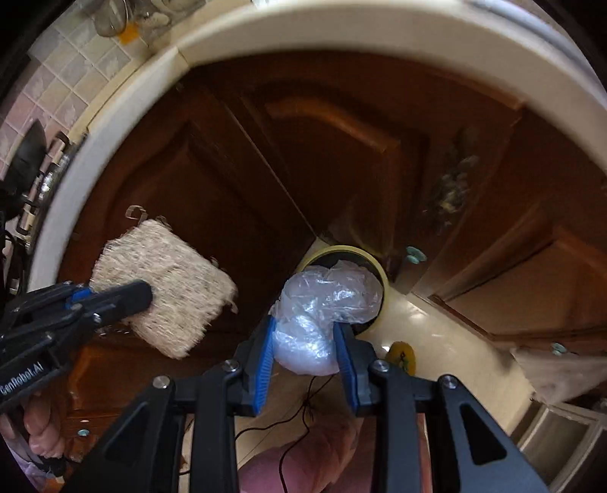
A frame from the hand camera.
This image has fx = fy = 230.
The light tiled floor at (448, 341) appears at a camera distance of 59.8 cm.
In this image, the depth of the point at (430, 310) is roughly 64.4 cm.
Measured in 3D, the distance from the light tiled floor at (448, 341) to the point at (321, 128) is 69.9 cm.
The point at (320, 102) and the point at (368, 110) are 5.3 cm apart.
